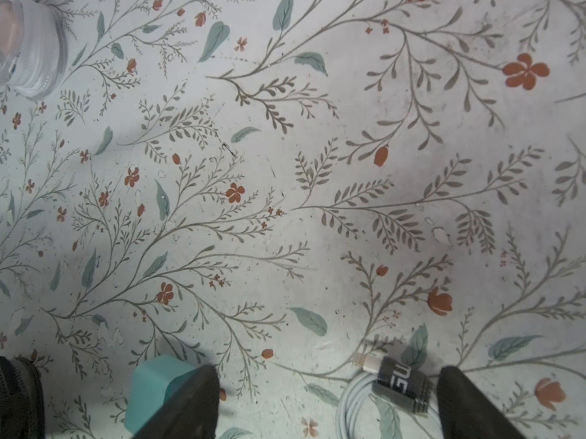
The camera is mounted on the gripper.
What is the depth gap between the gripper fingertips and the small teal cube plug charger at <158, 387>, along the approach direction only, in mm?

The small teal cube plug charger at <158, 387> is 52 millimetres ahead.

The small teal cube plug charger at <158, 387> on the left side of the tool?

Yes

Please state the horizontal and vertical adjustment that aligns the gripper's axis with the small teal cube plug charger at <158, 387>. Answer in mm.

The alignment correction needed for the small teal cube plug charger at <158, 387> in the gripper frame is 103 millimetres to the left and 77 millimetres down.

